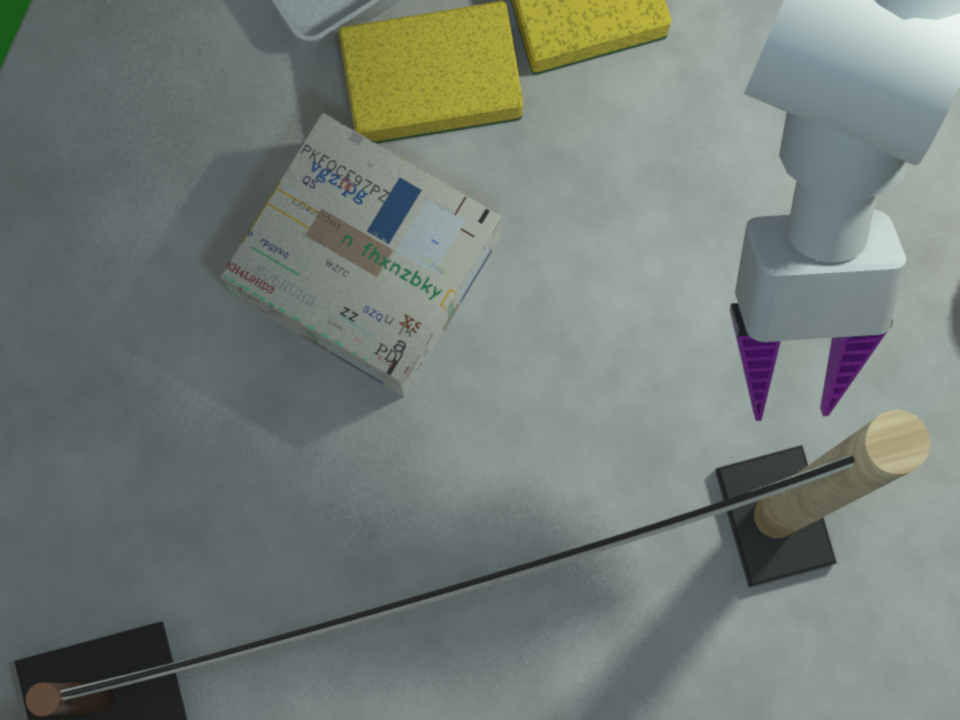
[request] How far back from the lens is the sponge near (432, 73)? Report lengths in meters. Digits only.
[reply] 1.45
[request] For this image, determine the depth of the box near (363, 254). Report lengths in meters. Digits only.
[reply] 1.40
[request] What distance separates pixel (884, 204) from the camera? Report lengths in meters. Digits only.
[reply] 1.47
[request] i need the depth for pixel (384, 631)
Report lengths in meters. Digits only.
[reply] 1.43
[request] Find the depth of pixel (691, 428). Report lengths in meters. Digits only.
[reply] 1.45
